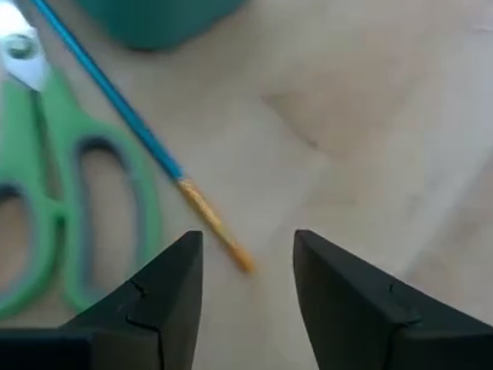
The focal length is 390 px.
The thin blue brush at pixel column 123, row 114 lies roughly 82mm from the fingertips.
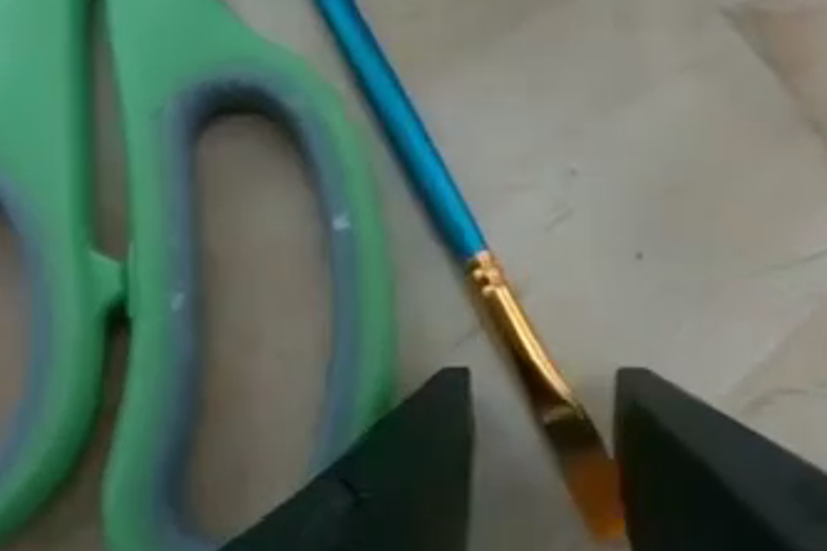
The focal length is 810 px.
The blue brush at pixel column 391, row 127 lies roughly 42mm from the fingertips.
